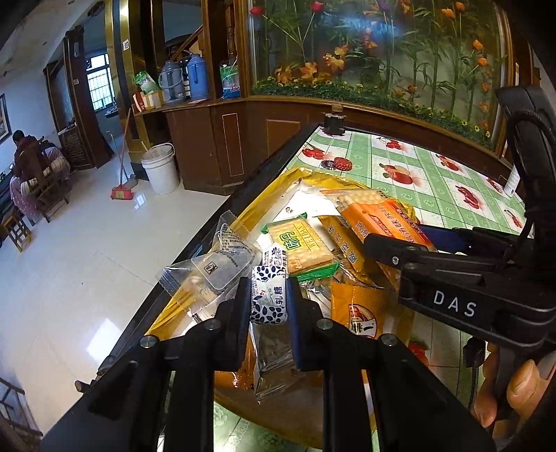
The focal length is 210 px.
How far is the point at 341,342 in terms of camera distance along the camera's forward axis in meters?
0.065

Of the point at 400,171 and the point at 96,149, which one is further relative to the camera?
the point at 96,149

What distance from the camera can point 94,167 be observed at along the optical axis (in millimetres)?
2557

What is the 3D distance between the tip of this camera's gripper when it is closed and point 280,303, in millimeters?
22

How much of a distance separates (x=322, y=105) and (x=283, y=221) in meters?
1.138

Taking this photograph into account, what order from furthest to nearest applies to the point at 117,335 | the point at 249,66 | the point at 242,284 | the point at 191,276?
1. the point at 249,66
2. the point at 117,335
3. the point at 191,276
4. the point at 242,284

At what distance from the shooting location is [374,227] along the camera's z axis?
143 mm

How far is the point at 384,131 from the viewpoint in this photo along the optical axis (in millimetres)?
1039

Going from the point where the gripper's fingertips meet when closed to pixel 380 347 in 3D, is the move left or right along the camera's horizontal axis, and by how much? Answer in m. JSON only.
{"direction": "right", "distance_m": 0.041}

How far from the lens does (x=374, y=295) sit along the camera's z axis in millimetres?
161

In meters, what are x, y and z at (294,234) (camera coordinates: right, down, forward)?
(0.028, 0.007, 0.223)

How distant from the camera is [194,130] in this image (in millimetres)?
1327

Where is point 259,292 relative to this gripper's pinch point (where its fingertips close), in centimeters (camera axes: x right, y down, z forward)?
(-0.4, 0.1, -1.6)

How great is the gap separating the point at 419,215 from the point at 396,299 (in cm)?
20.5

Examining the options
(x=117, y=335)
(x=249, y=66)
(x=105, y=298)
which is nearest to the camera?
(x=117, y=335)

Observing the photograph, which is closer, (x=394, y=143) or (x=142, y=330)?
(x=142, y=330)

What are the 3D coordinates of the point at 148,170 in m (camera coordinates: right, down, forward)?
(-1.010, -0.491, 1.581)

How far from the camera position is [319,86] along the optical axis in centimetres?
106.3

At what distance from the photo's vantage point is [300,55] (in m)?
0.975

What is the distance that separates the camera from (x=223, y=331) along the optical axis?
76 mm

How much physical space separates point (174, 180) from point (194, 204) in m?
0.373

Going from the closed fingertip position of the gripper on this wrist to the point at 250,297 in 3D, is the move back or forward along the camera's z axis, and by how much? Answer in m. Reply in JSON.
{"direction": "back", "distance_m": 0.024}

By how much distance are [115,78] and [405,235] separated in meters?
2.357

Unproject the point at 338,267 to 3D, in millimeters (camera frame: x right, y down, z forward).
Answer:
(69, 39, 197)

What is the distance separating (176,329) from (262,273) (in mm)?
108

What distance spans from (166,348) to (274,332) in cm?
9.5

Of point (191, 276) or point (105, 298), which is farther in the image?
point (105, 298)
